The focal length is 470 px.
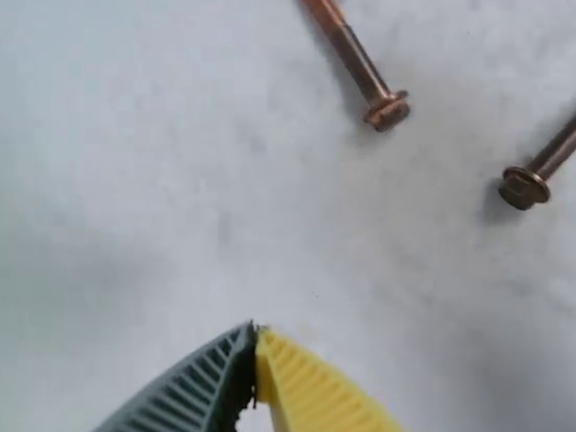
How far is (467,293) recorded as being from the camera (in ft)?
0.650

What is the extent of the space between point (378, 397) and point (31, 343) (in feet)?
0.525

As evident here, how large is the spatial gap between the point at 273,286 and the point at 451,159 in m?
0.092

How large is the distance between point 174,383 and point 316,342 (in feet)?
0.383

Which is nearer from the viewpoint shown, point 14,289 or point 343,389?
point 343,389

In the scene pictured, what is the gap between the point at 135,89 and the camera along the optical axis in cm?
20.2

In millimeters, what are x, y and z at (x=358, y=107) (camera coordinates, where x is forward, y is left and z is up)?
(195, -29, 45)

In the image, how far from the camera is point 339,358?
20.5cm

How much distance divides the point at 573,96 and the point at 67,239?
22.0 cm

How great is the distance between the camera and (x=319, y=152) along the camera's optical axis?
0.648 ft

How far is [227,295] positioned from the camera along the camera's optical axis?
206 mm

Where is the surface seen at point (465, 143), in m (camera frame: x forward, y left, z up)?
(0.193, -0.072, 0.029)

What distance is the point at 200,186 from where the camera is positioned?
20.3 cm

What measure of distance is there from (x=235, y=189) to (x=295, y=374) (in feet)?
0.359

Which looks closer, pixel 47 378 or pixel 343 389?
pixel 343 389

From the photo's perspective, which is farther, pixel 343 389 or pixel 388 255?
pixel 388 255

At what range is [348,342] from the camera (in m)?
0.204

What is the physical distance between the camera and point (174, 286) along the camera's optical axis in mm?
207

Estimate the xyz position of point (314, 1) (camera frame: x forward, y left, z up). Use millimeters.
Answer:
(191, -11, 86)

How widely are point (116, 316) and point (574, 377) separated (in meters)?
0.201

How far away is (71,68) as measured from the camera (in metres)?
0.203
